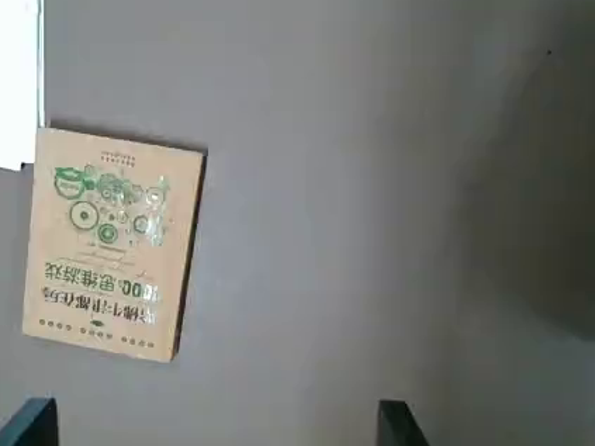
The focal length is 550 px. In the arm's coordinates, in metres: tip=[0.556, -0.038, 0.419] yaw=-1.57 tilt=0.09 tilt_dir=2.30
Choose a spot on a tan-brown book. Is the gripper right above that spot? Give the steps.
Tan-brown book: pixel (114, 201)
Going straight down, the gripper lands at: (274, 206)
Offset right in the image ≈ -0.165 m
Offset up in the image ≈ 0.006 m
Image right, in the arm's axes = (cos(yaw), sin(yaw)) = (cos(-1.57), sin(-1.57)) = (0.001, -1.000)
Image up, in the arm's axes = (-sin(yaw), cos(yaw)) = (1.000, 0.001)
Move = offset right · image right + offset up · image up = -0.165 · (0.001, -1.000) + 0.006 · (1.000, 0.001) = (0.006, 0.165) m
Target = tip + move = (0.556, -0.038) + (0.006, 0.165) = (0.562, 0.127) m
Distance to move = √(0.006² + 0.165²) = 0.165 m
Lined up (within 0.02 m)? 0.165 ≥ 0.02, so no
